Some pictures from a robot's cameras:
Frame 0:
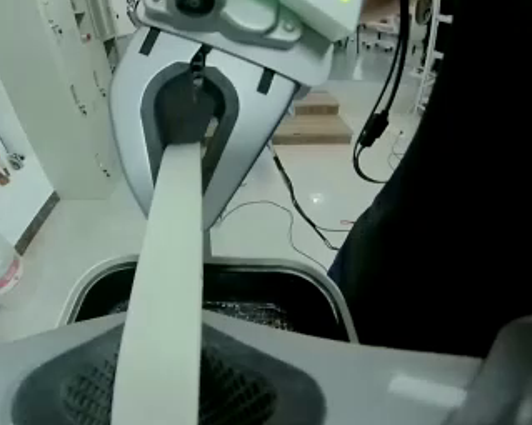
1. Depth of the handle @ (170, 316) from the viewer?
7.5 centimetres
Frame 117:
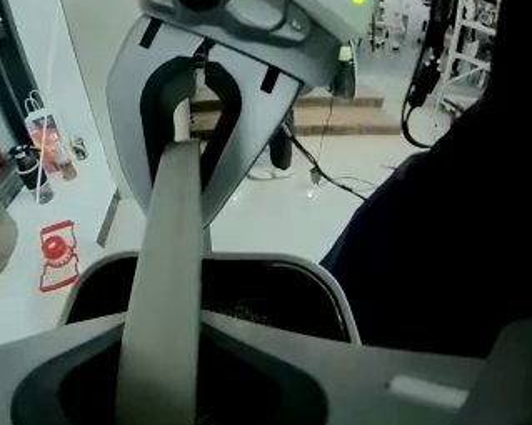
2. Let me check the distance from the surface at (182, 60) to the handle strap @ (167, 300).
11.2 centimetres
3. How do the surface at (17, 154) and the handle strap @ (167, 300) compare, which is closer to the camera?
The handle strap @ (167, 300)
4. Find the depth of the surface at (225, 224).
128.1 centimetres
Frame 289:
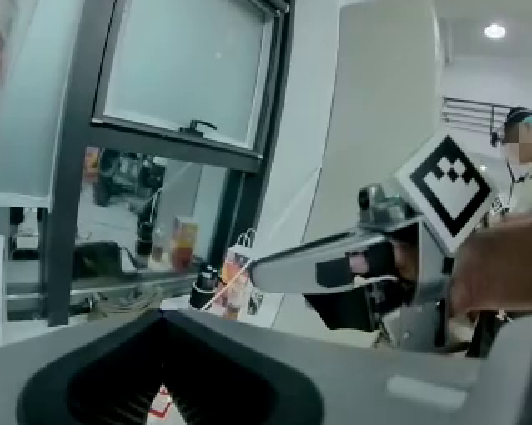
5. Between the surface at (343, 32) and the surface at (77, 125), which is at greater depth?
The surface at (343, 32)
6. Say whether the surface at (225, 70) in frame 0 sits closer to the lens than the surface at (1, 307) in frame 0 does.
Yes
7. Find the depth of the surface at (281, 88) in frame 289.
121.6 centimetres
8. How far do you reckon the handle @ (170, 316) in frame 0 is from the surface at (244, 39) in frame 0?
12.6 centimetres
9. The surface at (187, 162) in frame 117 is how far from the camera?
12.1 centimetres
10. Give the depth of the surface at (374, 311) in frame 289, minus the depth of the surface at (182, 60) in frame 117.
12.4 centimetres
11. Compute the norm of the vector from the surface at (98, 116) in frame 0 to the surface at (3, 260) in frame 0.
101.3 centimetres
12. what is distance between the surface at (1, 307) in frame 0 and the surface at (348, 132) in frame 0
262.7 centimetres
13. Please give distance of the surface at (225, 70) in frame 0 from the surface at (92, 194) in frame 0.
166.5 centimetres
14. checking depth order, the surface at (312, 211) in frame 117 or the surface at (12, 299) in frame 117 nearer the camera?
The surface at (12, 299) in frame 117
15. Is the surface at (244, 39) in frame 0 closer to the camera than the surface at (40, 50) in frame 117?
Yes
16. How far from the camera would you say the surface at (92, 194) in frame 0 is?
136.9 centimetres
